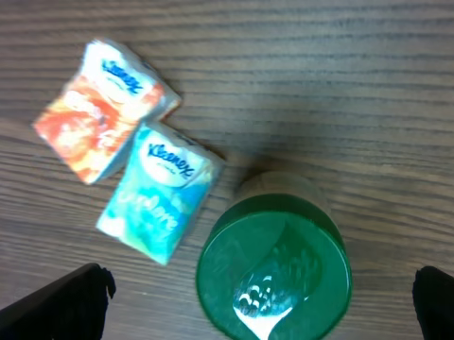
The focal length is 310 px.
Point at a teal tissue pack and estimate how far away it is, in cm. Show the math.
Location: (172, 170)
Edge pixels: (126, 244), (187, 136)
Apparent span = √((187 − 126)² + (244 − 136)²) = 124 px
Actual span ≈ 7.6 cm
Distance from the camera = focal length × actual span / apparent span = 310 × 7.6 / 124 = 19.0 cm
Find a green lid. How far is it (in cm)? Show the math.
Location: (275, 280)
Edge pixels: (198, 266), (349, 266)
Apparent span = 349 − 198 = 151 px
Actual span ≈ 6.0 cm
Distance from the camera = focal length × actual span / apparent span = 310 × 6.0 / 151 = 12.3 cm
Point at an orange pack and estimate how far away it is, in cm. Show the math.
Location: (115, 95)
Edge pixels: (59, 155), (143, 63)
Apparent span = √((143 − 59)² + (155 − 63)²) = 125 px
Actual span ≈ 7.5 cm
Distance from the camera = focal length × actual span / apparent span = 310 × 7.5 / 125 = 18.6 cm
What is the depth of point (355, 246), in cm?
20.9
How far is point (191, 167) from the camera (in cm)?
17.7
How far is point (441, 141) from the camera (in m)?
0.193
